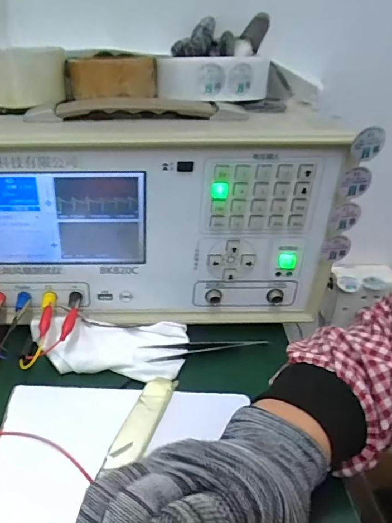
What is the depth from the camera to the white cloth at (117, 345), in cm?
40.4
